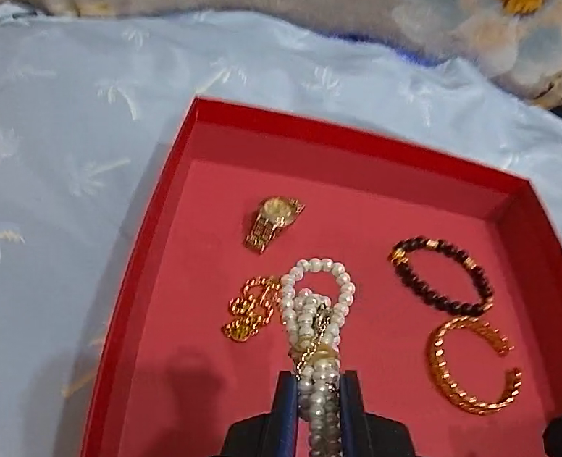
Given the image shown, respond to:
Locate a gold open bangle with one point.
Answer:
(473, 369)

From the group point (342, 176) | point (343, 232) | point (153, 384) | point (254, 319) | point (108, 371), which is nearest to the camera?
point (108, 371)

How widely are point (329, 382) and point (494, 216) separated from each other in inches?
10.08

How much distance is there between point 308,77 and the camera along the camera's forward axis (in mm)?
361

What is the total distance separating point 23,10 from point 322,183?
15.49 inches

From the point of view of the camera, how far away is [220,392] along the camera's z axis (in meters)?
0.19

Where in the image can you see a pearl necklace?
(316, 319)

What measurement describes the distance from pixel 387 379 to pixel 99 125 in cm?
24.7

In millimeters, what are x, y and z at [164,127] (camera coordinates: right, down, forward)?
(-83, -73, 306)

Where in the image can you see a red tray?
[165, 202]

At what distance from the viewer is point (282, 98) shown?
0.35 metres

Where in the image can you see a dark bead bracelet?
(439, 274)

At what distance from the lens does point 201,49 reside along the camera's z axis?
366 mm

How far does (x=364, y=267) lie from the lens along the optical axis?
260mm

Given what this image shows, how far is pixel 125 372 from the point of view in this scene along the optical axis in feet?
0.55

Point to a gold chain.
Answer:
(249, 310)

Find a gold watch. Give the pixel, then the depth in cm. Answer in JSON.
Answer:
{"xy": [271, 221], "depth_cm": 24.6}

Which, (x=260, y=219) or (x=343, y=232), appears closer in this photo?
(x=260, y=219)

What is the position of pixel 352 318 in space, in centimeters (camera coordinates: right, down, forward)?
(3.8, 4.8, 23.2)

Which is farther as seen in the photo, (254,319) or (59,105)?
(59,105)

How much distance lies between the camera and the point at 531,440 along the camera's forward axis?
0.20 meters

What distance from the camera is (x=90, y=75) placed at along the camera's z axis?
0.32 meters

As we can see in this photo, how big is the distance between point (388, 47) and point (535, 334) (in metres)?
0.32
